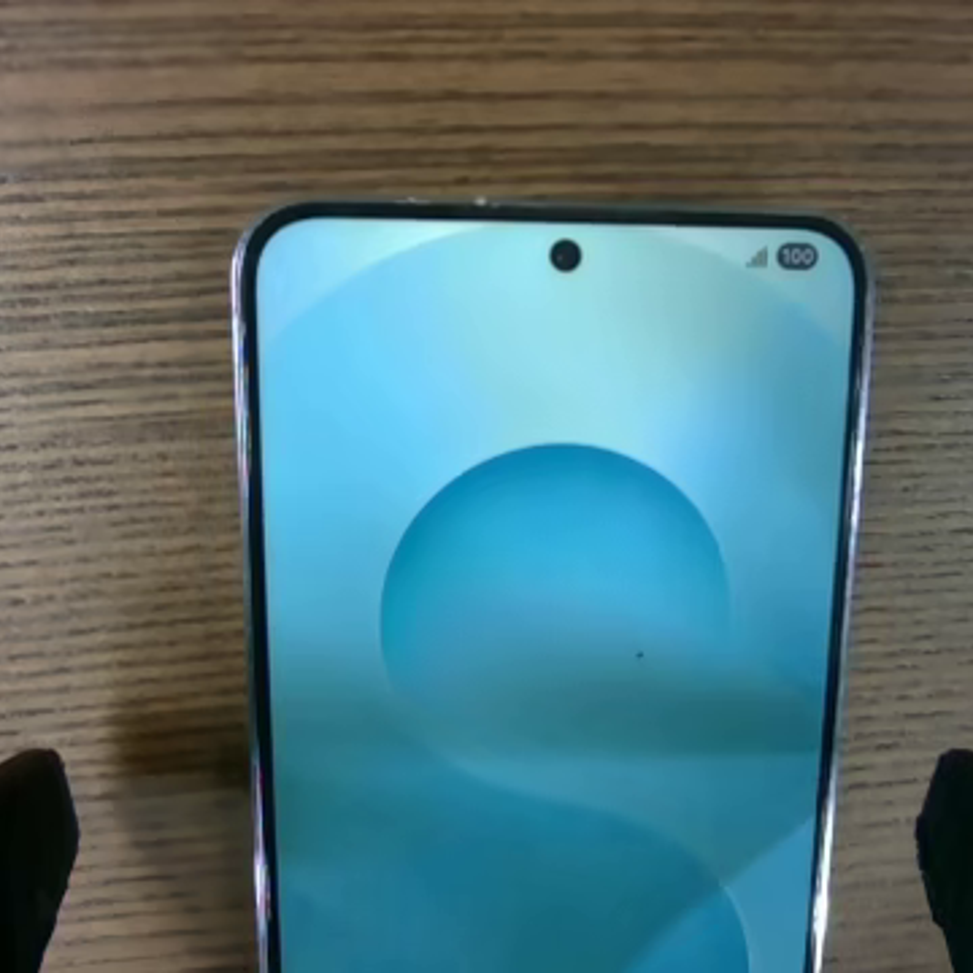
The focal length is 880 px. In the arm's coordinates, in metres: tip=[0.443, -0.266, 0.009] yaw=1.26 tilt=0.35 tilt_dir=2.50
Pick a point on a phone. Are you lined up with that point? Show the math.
Phone: at (552, 622)
Going straight down, the gripper lands at: (487, 764)
Error right in the picture ≈ 0.007 m
Error up in the picture ≈ 0.017 m
Picture right, in the arm's axes = (cos(yaw), sin(yaw)) = (cos(1.26), sin(1.26)) = (0.306, 0.952)
Picture up, in the arm's axes = (-sin(yaw), cos(yaw)) = (-0.952, 0.306)
Move = error right * picture right + error up * picture up = 0.007 * (0.306, 0.952) + 0.017 * (-0.952, 0.306) = (-0.014, 0.012) m
Target = tip + move = (0.443, -0.266) + (-0.014, 0.012) = (0.429, -0.254) m
Length of the move = sqrt((-0.014)^2 + 0.012^2) = 0.018 m
Lined up (within 0.02 m)? 0.018 < 0.02, so yes
